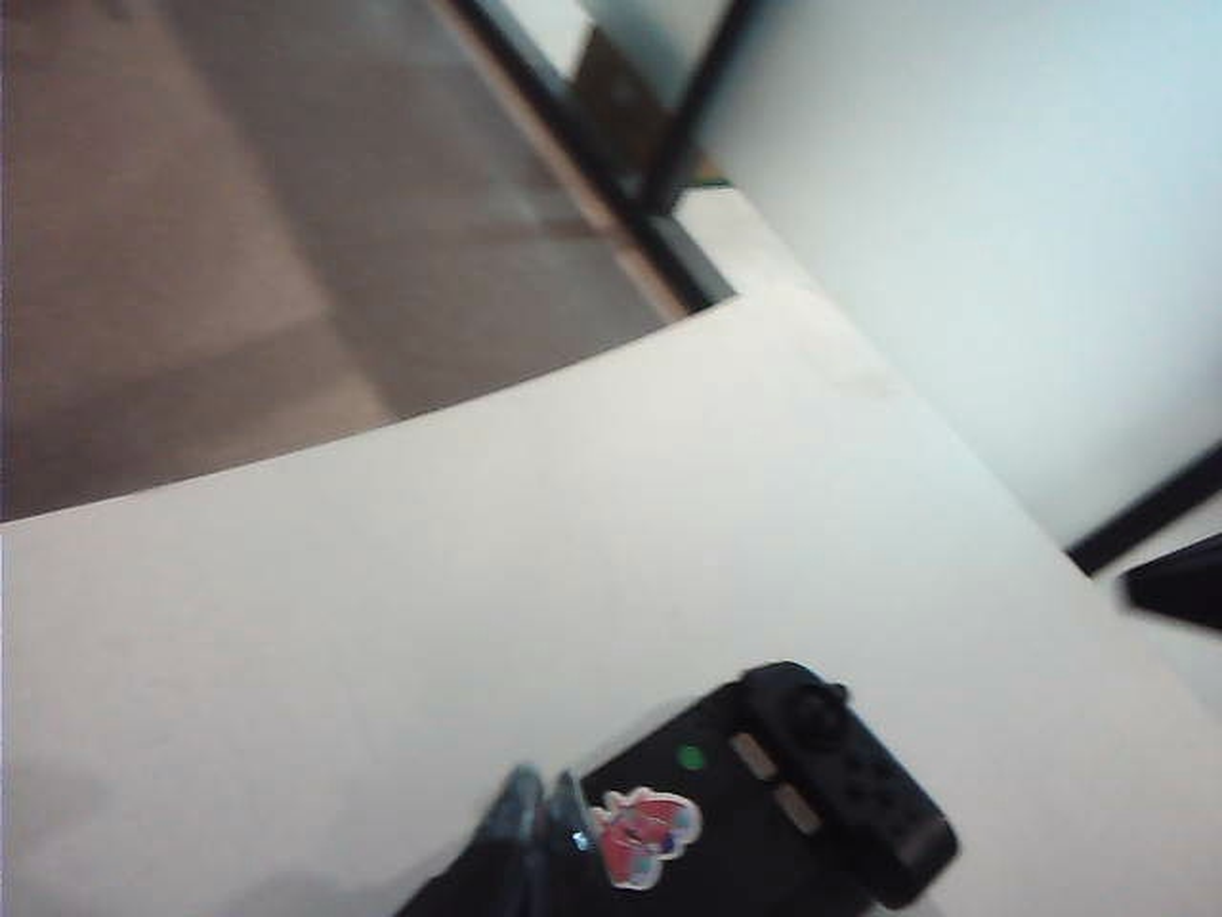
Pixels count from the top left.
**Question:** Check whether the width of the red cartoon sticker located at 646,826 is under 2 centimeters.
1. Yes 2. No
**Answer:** 2.

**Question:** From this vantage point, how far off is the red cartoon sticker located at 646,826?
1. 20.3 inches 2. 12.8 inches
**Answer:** 2.

